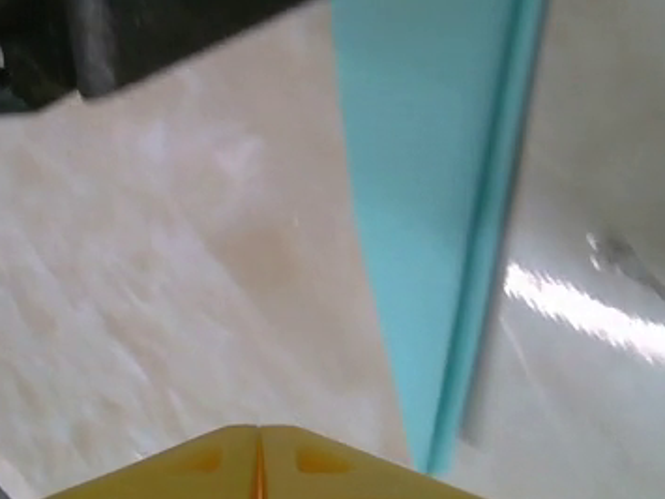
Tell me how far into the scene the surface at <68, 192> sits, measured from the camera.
roughly 20.6 centimeters
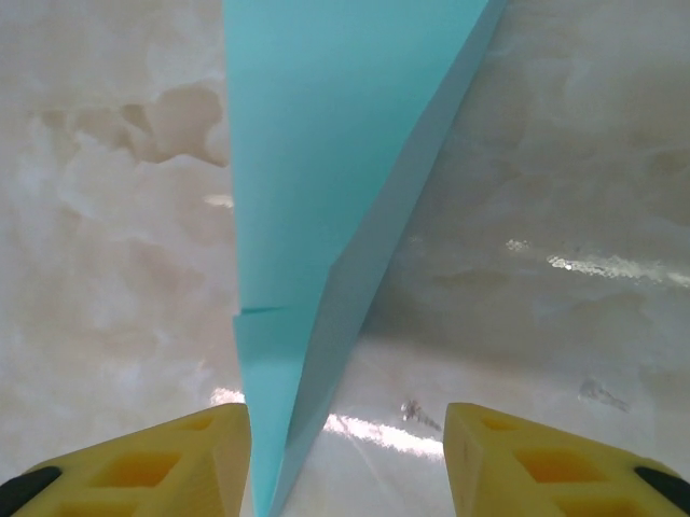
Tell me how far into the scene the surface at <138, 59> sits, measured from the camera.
roughly 14.7 centimeters
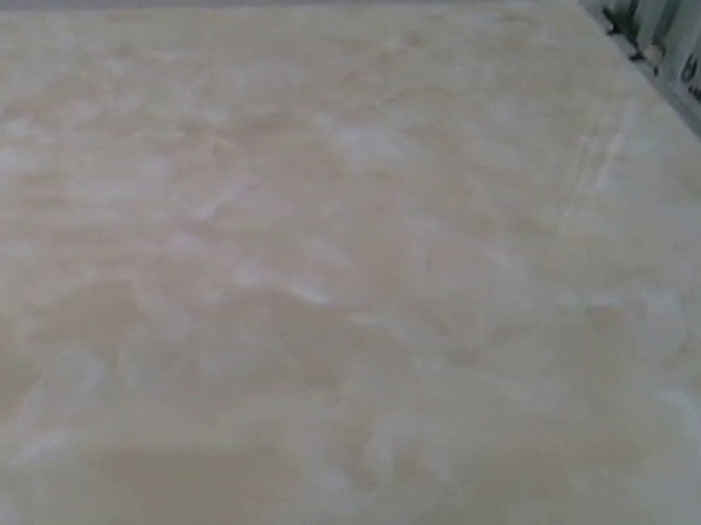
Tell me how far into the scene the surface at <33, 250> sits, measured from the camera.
roughly 25.9 centimeters
